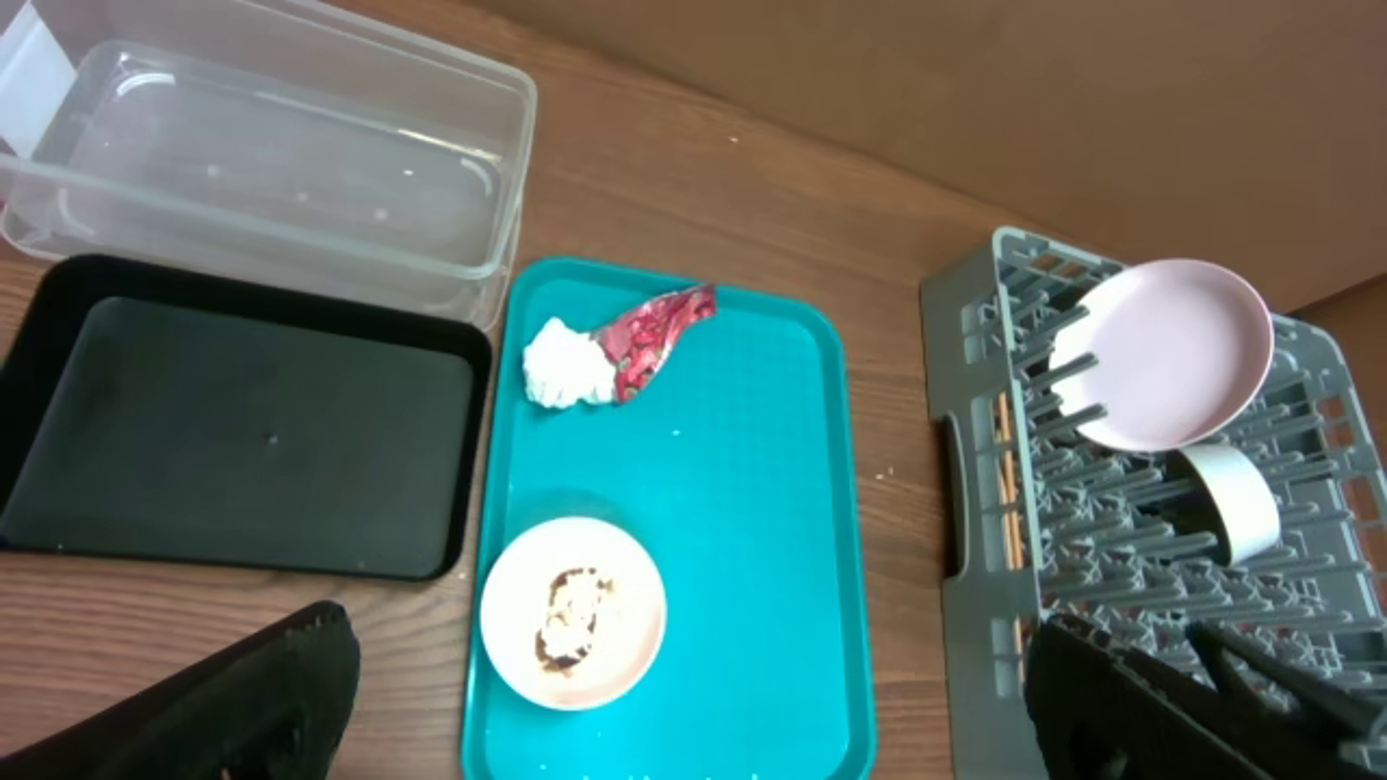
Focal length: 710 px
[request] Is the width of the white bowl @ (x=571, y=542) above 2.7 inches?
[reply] yes
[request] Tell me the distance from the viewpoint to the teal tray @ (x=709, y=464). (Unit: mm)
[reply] roughly 580 millimetres
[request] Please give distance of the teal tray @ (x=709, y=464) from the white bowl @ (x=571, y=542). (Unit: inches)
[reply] roughly 5.7 inches
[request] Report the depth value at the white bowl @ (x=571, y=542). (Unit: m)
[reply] roughly 0.483 metres
